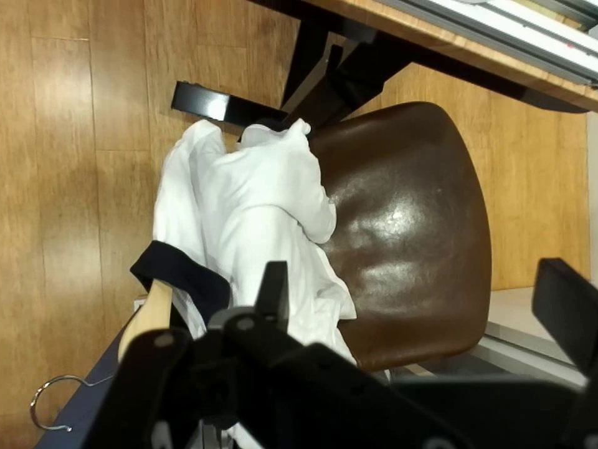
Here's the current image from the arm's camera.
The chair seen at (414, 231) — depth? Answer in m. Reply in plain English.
The camera is separated from the chair seen at (414, 231) by 0.96 metres.
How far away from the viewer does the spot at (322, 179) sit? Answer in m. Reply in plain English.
The spot at (322, 179) has a depth from the camera of 0.91 metres.
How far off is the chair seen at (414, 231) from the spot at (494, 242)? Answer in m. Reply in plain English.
The distance of the spot at (494, 242) from the chair seen at (414, 231) is about 0.73 metres.
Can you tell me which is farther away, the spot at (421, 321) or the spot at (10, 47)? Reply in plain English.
Ranking the spot at (421, 321) and the spot at (10, 47) by depth, the farther comes out as the spot at (10, 47).
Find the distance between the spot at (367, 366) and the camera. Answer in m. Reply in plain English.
The range from the camera to the spot at (367, 366) is 0.94 metres.
